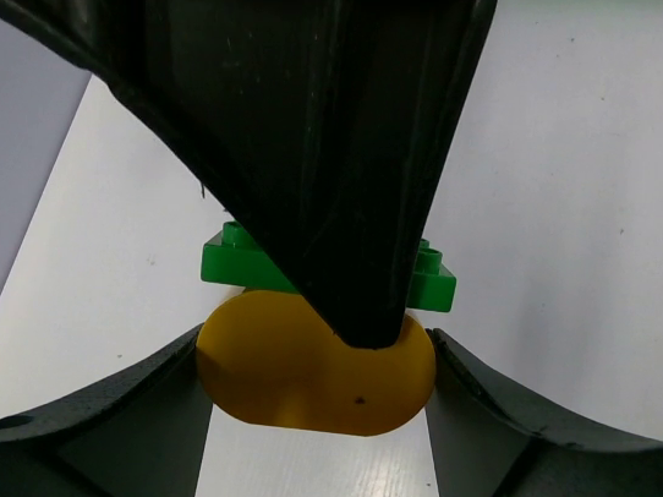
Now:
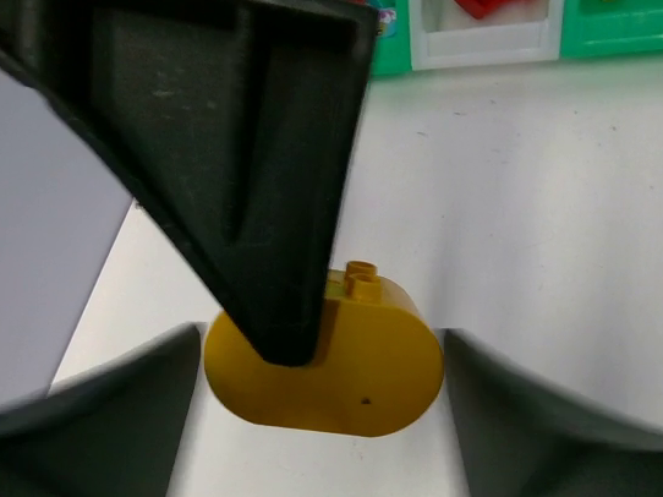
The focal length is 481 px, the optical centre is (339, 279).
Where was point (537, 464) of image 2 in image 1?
on the gripper
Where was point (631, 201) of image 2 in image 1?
[583, 111]
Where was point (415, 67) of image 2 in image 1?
out of view
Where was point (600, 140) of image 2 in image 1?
[557, 51]
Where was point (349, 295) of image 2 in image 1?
moved
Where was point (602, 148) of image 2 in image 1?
[559, 59]
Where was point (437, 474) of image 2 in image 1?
hidden
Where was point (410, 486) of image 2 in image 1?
hidden
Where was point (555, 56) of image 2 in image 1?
out of view
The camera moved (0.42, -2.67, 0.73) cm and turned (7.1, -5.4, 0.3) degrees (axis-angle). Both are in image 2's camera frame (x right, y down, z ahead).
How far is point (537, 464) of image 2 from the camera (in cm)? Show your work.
Match in image 1: it moves with the camera, so can't triangulate
Depth ≈ 7.4 cm
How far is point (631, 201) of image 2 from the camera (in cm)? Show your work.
Match in image 1: (583, 111)
Lens distortion: small
Without the rotation = (583, 111) rotated by (-7.1, 5.4, -0.3) degrees = (632, 167)
Parallax in y = 167 - 201 = -34 px
Pixels from centre = 167 - 279 = -112 px
Depth = (focal length × move down - pixels from centre × move ahead) / parallax = (481 × (-2.67) - (-112) × 0.73) / (-34) = (-1284.27 - (-81.76)) / (-34) = -1202.51 / (-34) = 35.4 cm
